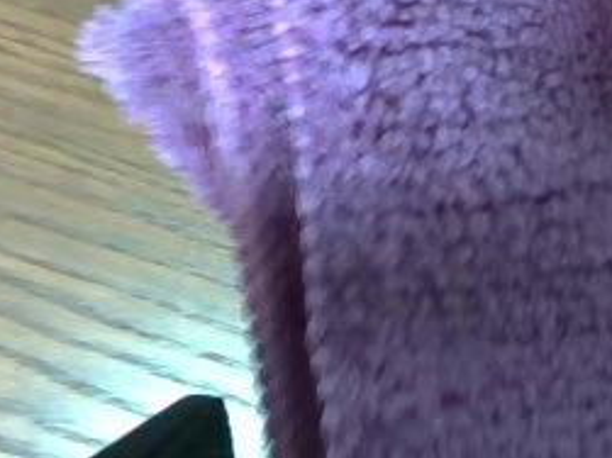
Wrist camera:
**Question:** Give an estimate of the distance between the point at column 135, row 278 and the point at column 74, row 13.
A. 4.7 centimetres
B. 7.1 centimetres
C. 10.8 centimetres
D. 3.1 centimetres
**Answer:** B

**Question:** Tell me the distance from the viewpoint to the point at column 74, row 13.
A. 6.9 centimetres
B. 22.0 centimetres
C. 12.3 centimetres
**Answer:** B

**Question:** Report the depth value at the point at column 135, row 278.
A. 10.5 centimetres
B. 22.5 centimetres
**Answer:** B

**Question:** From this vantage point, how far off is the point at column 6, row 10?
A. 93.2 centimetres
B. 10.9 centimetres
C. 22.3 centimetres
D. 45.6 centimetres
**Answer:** C

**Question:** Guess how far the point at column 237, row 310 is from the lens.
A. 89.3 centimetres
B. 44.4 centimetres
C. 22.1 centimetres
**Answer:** C

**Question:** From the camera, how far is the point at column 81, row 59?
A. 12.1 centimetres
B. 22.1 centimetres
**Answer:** B

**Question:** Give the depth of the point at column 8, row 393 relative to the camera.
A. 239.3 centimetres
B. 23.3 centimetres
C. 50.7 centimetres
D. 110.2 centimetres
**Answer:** B

